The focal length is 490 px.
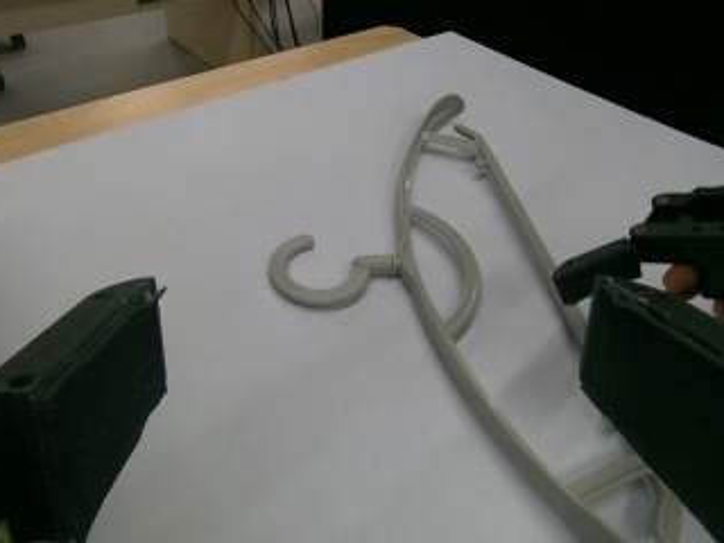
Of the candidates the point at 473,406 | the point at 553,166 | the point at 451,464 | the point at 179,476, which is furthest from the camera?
the point at 553,166

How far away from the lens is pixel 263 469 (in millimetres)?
224

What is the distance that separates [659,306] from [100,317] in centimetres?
8.9

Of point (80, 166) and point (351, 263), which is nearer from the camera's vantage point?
point (351, 263)

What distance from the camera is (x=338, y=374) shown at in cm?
26.6

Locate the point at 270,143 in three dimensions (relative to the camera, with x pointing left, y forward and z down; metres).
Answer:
(0.079, 0.418, -0.110)

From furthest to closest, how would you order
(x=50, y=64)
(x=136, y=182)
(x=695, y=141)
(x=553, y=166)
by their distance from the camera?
1. (x=50, y=64)
2. (x=695, y=141)
3. (x=553, y=166)
4. (x=136, y=182)

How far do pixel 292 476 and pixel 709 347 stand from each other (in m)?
0.192

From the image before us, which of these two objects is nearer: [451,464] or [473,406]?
[451,464]

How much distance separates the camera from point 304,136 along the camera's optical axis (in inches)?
16.95

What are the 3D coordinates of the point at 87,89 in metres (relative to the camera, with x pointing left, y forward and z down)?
(0.925, 1.572, -0.613)

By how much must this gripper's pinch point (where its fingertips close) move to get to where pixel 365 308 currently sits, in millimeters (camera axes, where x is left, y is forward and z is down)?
(-1, 189, 16)

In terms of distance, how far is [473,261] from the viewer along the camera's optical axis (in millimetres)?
337

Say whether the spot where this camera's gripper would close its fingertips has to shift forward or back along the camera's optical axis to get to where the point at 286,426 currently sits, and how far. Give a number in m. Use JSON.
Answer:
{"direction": "forward", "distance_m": 0.127}

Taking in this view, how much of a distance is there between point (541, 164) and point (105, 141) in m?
0.376

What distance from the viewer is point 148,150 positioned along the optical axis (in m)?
0.387

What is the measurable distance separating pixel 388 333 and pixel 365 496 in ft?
0.313

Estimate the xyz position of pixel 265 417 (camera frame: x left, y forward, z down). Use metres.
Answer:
(0.048, 0.242, 0.073)

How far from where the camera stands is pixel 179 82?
1.663ft

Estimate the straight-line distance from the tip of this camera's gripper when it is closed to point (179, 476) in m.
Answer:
0.157

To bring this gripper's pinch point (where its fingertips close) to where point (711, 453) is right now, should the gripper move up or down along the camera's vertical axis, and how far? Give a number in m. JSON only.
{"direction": "down", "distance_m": 0.018}

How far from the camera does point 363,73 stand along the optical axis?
0.540 m

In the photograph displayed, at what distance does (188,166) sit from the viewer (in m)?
0.378

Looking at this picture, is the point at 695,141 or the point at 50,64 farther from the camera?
the point at 50,64

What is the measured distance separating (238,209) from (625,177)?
338 millimetres

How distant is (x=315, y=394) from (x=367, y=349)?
0.042m

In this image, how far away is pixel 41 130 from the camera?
415mm
